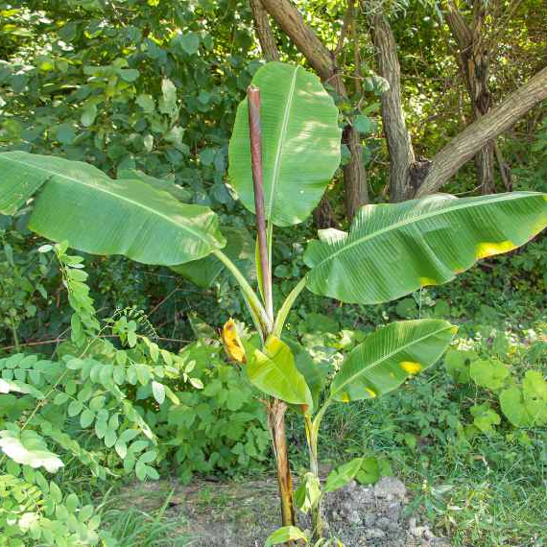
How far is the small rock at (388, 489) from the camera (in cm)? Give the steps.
Endpoints: (373, 489), (406, 489)
True size ~ 16.3 cm
Size in pixels = 406 - 373 = 33 px
Focal length ~ 620 px
Depth = focal length * true size / size in pixels = 620 * 16.3 / 33 = 306.2 cm
